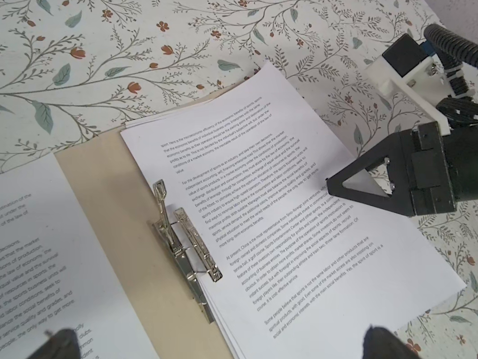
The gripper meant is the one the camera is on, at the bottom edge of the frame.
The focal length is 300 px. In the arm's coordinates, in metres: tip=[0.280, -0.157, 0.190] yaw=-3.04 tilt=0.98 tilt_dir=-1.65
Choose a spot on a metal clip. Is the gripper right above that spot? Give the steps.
Metal clip: at (199, 246)
Where the gripper would land: (165, 347)
Gap right in the picture ≈ 0.022 m
Gap up in the picture ≈ 0.074 m
Picture right, in the arm's axes = (cos(yaw), sin(yaw)) = (cos(-3.04), sin(-3.04)) = (-0.995, -0.101)
Picture up, in the arm's axes = (-sin(yaw), cos(yaw)) = (0.101, -0.995)
Move = gap right × picture right + gap up × picture up = 0.022 × (-0.995, -0.101) + 0.074 × (0.101, -0.995) = (-0.014, -0.076) m
Goal = tip + move = (0.280, -0.157) + (-0.014, -0.076) = (0.266, -0.233) m
Length of the move = √((-0.014)² + (-0.076)²) = 0.077 m
Lined up (within 0.02 m)? 0.077 ≥ 0.02, so no
